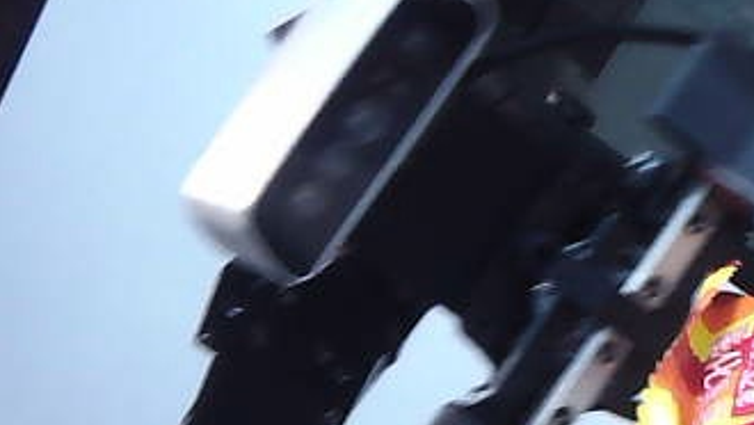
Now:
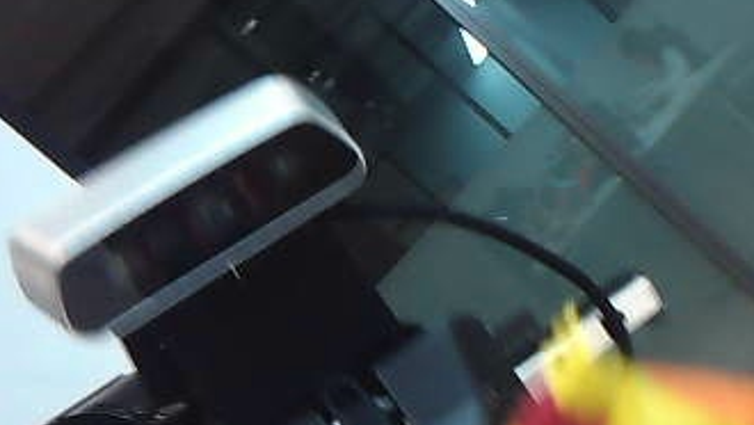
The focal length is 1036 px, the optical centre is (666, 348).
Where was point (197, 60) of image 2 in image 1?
out of view
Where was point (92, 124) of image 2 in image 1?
out of view
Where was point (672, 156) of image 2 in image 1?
out of view
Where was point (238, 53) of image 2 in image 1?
out of view
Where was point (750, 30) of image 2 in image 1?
out of view
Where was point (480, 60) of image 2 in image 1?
out of view
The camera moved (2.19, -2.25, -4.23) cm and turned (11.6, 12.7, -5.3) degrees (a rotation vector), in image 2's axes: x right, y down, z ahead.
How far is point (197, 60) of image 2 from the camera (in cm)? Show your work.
Same point in image 1: out of view, so can't triangulate
Depth: about 264.0 cm
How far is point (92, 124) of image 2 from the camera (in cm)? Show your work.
Same point in image 1: out of view, so can't triangulate
Depth: about 265.8 cm
